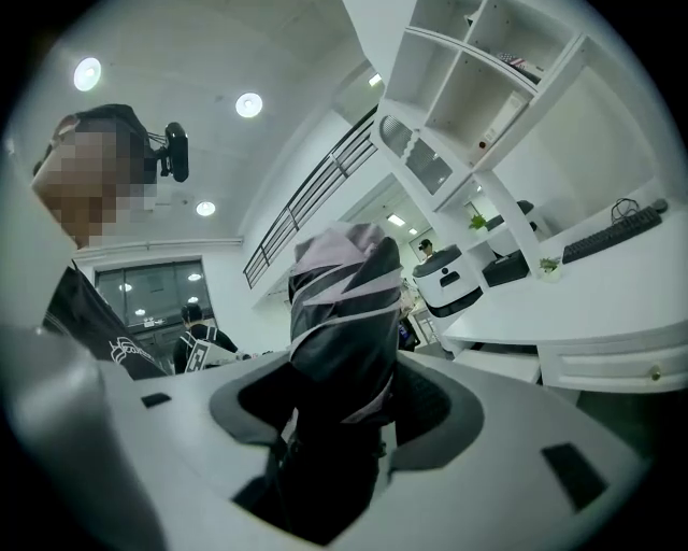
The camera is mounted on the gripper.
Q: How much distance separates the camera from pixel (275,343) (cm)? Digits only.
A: 459
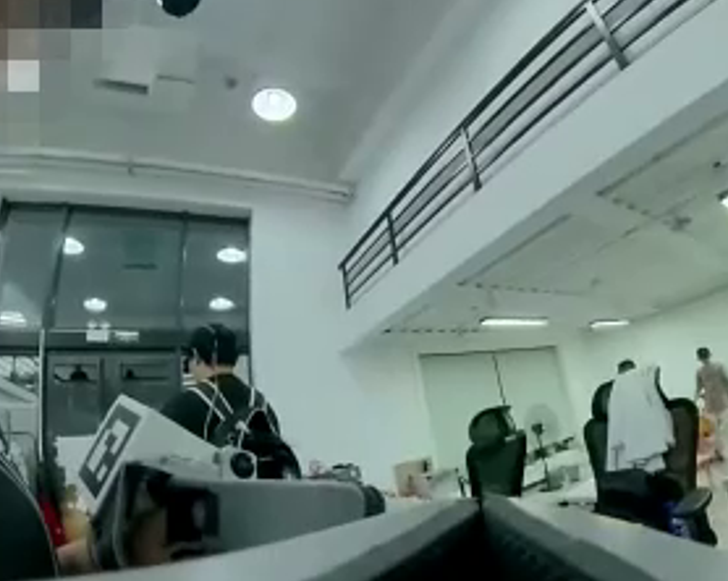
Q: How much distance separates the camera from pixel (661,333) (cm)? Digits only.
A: 496
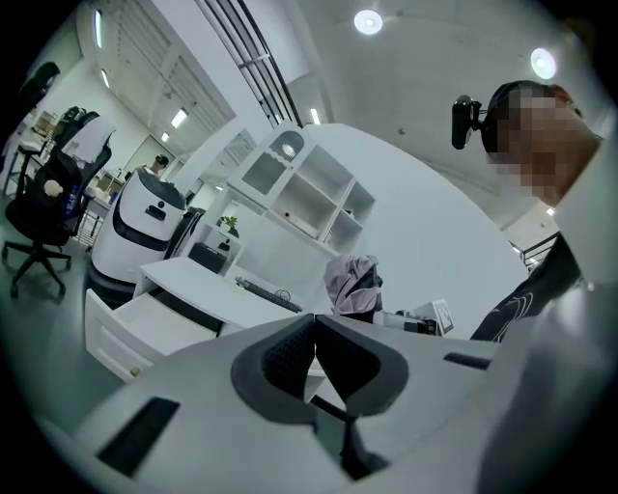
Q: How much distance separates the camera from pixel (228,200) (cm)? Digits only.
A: 88
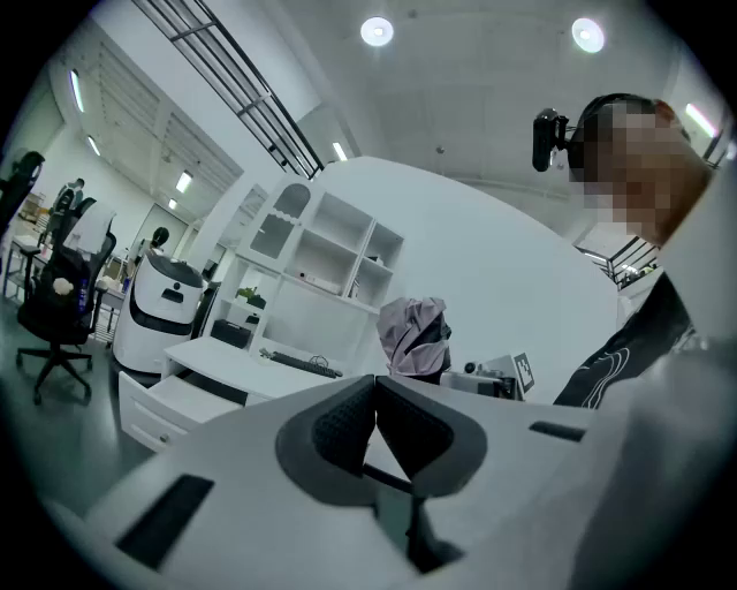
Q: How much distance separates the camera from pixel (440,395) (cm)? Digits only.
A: 8
